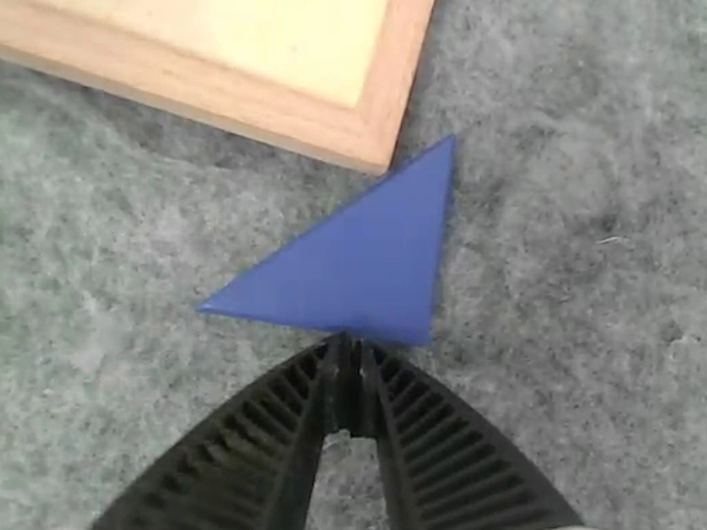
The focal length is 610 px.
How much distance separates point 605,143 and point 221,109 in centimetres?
9.1

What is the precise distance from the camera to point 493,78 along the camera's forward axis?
0.146 meters

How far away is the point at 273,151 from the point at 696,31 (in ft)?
0.375

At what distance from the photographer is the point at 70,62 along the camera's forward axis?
5.05 inches

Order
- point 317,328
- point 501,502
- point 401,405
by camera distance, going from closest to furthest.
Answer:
point 501,502 → point 401,405 → point 317,328

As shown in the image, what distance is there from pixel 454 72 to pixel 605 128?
40 millimetres

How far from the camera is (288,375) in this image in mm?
113

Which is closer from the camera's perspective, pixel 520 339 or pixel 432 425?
pixel 432 425

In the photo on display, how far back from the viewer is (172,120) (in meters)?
0.137

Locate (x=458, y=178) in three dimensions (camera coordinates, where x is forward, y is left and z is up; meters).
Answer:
(0.142, -0.025, 0.020)

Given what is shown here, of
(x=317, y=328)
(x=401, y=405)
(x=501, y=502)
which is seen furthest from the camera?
(x=317, y=328)

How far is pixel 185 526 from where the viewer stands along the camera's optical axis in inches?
3.16

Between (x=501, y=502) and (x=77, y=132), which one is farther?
(x=77, y=132)

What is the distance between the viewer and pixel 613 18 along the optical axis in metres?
0.152

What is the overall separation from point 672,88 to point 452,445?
114 millimetres

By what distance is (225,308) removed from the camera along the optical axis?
0.416 ft

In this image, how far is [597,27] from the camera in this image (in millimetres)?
151

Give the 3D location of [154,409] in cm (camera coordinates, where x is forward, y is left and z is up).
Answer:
(12.9, 4.1, -3.0)

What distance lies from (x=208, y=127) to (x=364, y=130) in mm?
35

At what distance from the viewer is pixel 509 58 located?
0.148 metres

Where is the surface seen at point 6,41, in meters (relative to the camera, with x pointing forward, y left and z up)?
(0.128, 0.070, 0.045)

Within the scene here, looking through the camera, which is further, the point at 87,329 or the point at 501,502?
the point at 87,329
